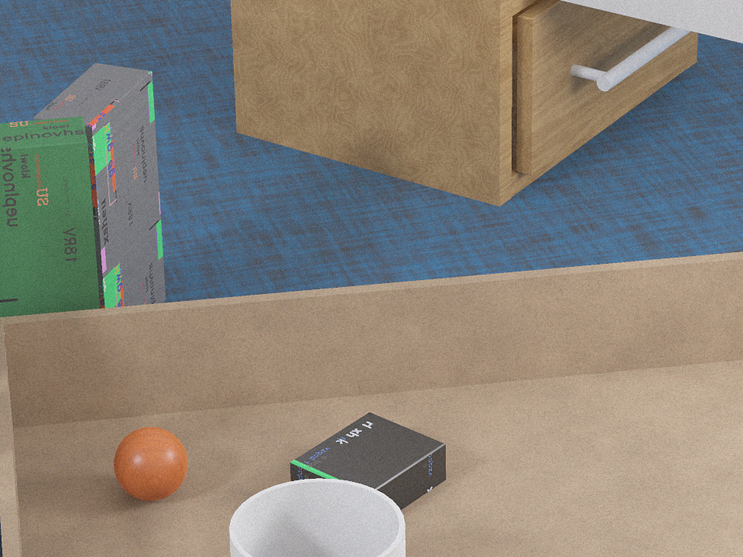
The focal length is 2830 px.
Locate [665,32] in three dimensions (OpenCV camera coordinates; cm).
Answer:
(21.0, -17.6, 202.5)

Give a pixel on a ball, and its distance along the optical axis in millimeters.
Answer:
[150, 463], 1617 millimeters

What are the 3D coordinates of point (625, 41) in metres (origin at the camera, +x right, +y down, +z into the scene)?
(0.183, -0.171, 2.042)

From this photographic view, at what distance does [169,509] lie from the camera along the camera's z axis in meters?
1.634

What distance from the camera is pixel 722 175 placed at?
6.582 feet

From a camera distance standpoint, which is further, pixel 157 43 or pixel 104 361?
pixel 157 43

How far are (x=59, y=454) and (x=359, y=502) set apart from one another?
0.253 m

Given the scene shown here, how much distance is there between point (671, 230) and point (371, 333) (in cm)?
30.1

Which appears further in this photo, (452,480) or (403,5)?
(403,5)

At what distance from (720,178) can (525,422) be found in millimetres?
365

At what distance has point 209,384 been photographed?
172.3 cm

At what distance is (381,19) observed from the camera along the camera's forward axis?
196.1 cm

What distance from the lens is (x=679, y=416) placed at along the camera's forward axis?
1714mm

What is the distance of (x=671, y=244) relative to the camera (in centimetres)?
191.6

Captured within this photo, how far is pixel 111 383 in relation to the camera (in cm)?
171.3

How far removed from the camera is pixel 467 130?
77.10 inches

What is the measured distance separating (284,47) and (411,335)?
366 mm

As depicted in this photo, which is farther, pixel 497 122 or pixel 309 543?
pixel 497 122
